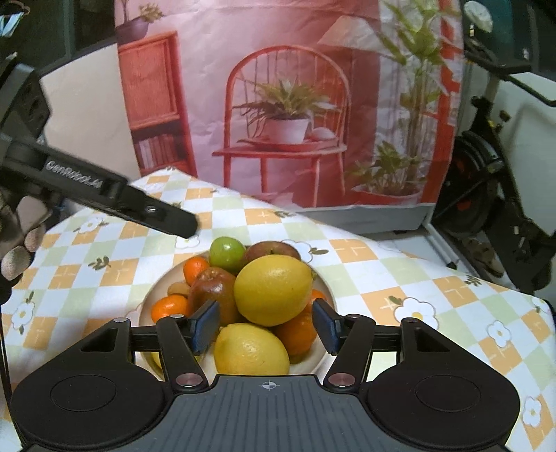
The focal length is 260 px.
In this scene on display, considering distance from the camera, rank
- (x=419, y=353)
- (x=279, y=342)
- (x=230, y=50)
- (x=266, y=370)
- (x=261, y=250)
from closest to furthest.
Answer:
(x=419, y=353) < (x=266, y=370) < (x=279, y=342) < (x=261, y=250) < (x=230, y=50)

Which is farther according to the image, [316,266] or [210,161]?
[210,161]

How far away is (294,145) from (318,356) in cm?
75.6

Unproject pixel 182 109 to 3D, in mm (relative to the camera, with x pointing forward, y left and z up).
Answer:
(709, 263, 421)

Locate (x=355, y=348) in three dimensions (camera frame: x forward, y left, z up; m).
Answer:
(0.073, -0.028, -0.033)

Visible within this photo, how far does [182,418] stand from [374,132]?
3.180 ft

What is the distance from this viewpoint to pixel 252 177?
2.903ft

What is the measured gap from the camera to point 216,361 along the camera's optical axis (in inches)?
7.08

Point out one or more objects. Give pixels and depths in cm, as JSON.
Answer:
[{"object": "green apple", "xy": [227, 253], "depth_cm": 27.7}, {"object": "beige bowl", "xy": [148, 303], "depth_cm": 25.0}, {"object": "red printed backdrop", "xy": [278, 104], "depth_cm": 73.5}, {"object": "big yellow lemon", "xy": [273, 289], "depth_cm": 18.5}, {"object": "tablecloth", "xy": [417, 275], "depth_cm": 29.7}]

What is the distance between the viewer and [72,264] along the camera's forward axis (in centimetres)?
33.7

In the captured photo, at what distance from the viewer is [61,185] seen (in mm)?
101

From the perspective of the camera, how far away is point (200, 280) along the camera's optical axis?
8.86 inches

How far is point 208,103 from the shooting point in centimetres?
71.1

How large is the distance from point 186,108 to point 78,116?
694 millimetres

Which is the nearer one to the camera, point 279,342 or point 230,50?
point 279,342

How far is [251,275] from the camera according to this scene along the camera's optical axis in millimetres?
194

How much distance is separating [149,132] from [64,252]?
53.3 cm

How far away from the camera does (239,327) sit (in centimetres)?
18.6
